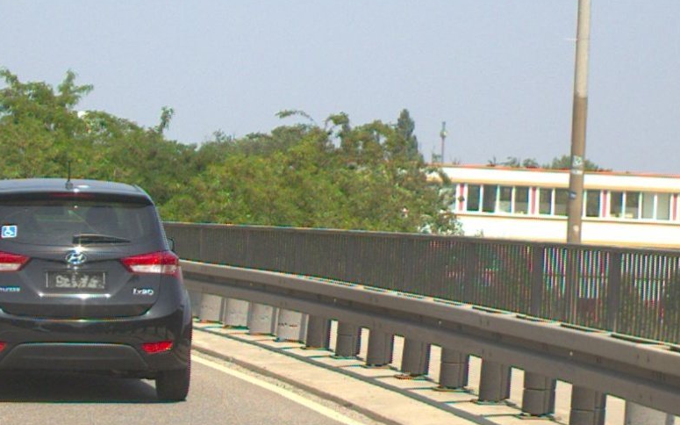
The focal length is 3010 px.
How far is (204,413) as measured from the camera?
20757 millimetres

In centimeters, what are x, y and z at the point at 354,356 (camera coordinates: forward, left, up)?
(2587, -12, -122)

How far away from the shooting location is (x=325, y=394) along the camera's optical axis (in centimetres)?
2268

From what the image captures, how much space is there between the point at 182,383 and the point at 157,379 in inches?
21.5

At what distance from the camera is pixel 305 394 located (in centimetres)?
2249

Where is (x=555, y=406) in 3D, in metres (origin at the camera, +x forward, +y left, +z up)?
(18.94, -1.35, -1.21)

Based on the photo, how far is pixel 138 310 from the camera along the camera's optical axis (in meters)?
20.6

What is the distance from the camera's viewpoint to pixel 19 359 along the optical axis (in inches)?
802

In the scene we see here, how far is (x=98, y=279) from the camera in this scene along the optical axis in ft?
67.6

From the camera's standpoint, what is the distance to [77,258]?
809 inches

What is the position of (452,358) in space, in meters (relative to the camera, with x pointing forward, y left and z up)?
(22.88, -0.85, -1.11)

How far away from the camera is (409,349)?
24217mm

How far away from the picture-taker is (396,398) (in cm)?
2126
